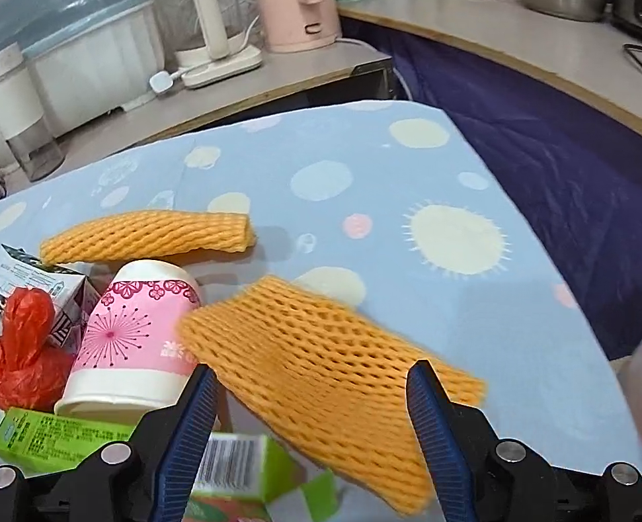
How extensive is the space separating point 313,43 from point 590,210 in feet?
1.710

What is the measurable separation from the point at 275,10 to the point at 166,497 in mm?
731

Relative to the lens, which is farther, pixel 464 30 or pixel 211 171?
pixel 464 30

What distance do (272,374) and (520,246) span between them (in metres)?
0.175

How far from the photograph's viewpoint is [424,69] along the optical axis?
0.640 meters

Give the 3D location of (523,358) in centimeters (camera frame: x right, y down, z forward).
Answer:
(10.4, 4.9, 18.8)

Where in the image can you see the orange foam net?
(330, 376)

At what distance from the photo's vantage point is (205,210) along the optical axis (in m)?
0.296

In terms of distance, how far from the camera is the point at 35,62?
0.447 metres

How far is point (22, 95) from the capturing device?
1.385ft

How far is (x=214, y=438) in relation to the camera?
0.141 m

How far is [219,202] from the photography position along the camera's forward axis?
299 mm

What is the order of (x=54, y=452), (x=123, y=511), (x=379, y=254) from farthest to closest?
(x=379, y=254) → (x=54, y=452) → (x=123, y=511)

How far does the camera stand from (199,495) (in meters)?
0.124

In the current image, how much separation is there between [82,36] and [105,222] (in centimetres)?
46.0

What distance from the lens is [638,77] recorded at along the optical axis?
33.5 centimetres

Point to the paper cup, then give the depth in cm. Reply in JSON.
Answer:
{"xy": [138, 343], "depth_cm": 17.0}

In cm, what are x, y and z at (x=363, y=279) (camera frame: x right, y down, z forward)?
(2.4, 1.1, 23.5)

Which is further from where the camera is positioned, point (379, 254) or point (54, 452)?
point (379, 254)
